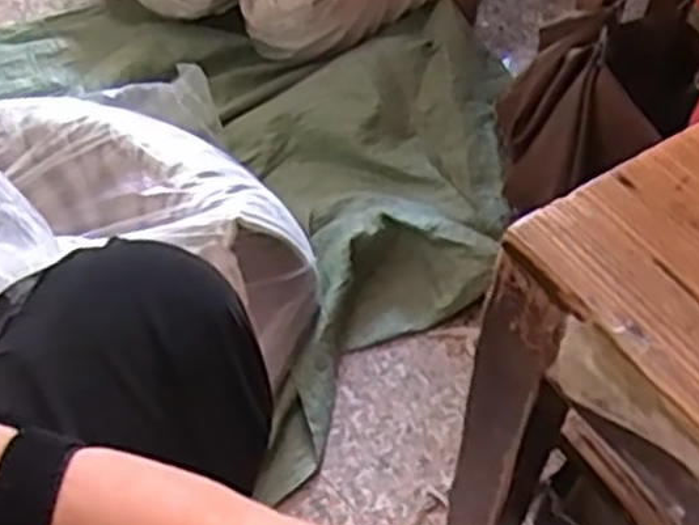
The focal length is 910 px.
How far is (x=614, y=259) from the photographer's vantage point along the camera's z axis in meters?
0.40

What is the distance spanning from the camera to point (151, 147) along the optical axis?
83.2cm

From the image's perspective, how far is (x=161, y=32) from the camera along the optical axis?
3.617 feet

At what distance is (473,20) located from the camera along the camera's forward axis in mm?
1148

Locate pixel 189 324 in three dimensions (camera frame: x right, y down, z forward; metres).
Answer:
(-0.077, 0.029, 0.445)

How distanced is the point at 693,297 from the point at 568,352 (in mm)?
58

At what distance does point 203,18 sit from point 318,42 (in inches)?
6.12

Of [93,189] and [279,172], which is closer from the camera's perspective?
[93,189]

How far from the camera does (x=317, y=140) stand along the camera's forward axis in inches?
40.40

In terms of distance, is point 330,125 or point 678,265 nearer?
point 678,265

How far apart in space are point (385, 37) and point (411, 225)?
0.953ft

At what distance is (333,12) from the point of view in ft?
3.40

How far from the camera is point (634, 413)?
389 mm

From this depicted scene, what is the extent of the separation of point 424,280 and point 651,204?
0.50 metres

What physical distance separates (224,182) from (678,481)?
1.738 feet

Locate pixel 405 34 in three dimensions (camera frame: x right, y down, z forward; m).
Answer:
(0.067, -0.276, 1.093)

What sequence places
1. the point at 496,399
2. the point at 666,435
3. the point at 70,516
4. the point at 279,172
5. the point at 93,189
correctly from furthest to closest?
the point at 279,172 → the point at 93,189 → the point at 496,399 → the point at 666,435 → the point at 70,516

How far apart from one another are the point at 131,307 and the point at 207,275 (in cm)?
5.0

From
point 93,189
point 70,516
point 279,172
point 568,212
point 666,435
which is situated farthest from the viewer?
point 279,172

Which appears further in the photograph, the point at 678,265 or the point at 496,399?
the point at 496,399

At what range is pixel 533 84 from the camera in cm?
90.7

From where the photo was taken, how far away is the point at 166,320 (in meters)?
0.44

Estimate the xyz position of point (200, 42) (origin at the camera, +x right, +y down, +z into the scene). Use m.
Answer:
(-0.181, -0.269, 1.104)
